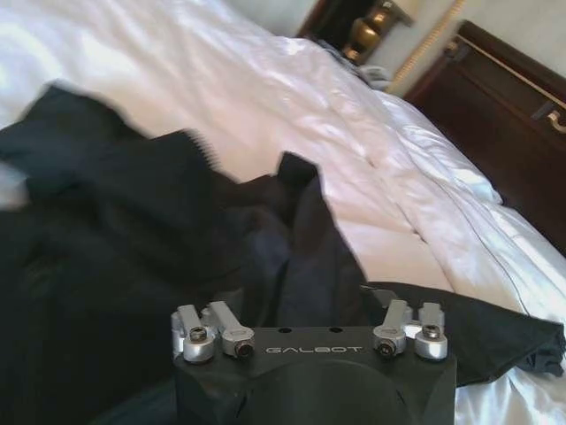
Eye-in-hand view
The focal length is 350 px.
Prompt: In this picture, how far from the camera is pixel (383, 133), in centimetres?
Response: About 110.9 cm.

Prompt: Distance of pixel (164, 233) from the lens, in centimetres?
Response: Approximately 29.8 cm.

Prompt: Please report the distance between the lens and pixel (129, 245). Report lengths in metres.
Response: Around 0.286 m.

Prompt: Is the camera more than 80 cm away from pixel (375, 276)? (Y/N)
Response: N

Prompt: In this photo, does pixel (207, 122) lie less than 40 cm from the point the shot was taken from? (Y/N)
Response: N

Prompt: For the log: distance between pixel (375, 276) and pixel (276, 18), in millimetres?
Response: ~3491 mm

